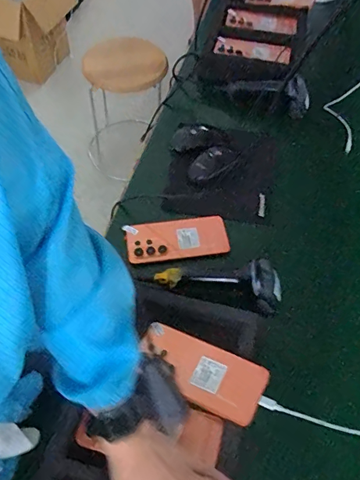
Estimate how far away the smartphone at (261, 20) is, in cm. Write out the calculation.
Opposite edges: (225, 17), (297, 27)
True span parallel to the image plane ~ 16.8 cm
Span in pixels = sqrt((297 - 225)**2 + (27 - 17)**2) = 73 px
Focal length ~ 410 px
Distance from the camera = focal length * true span / span in pixels = 410 * 16.8 / 73 = 94.4 cm
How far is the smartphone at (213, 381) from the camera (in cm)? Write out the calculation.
Opposite edges: (141, 345), (261, 397)
True span parallel to the image plane ~ 16.6 cm
Span in pixels = sqrt((261 - 141)**2 + (397 - 345)**2) = 131 px
Distance from the camera = focal length * true span / span in pixels = 410 * 16.6 / 131 = 52.0 cm
